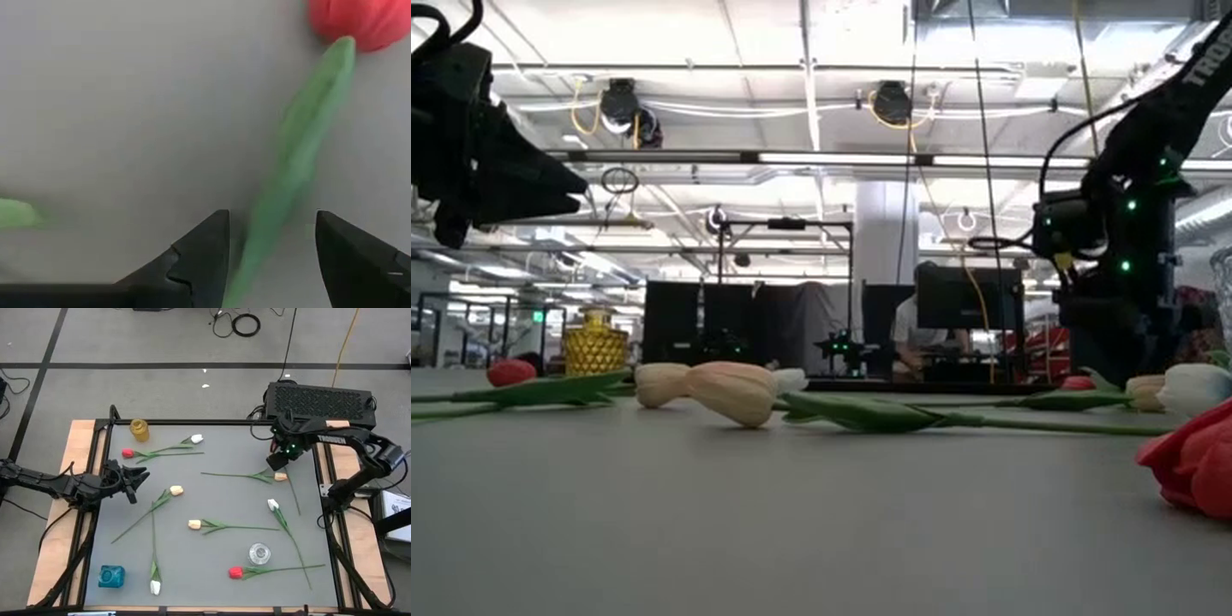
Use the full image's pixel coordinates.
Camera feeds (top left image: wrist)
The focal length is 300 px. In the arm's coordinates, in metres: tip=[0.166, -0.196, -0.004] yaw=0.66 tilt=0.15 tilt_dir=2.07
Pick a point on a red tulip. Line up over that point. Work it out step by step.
Red tulip: at (369, 19)
Spot straight below the gripper: (276, 220)
Error right in the image ≈ 0.019 m
Error up in the image ≈ 0.062 m
Image right, in the arm's axes = (cos(yaw), sin(yaw)) = (cos(0.66), sin(0.66)) = (0.790, 0.613)
Image up, in the arm's axes = (-sin(yaw), cos(yaw)) = (-0.613, 0.790)
Move = error right × image right + error up × image up = 0.019 × (0.790, 0.613) + 0.062 × (-0.613, 0.790) = (-0.023, 0.061) m
Target = tip + move = (0.166, -0.196) + (-0.023, 0.061) = (0.143, -0.135) m
Distance to move = √((-0.023)² + 0.061²) = 0.065 m
Lined up already (within 0.02 m)? 0.065 ≥ 0.02, so no
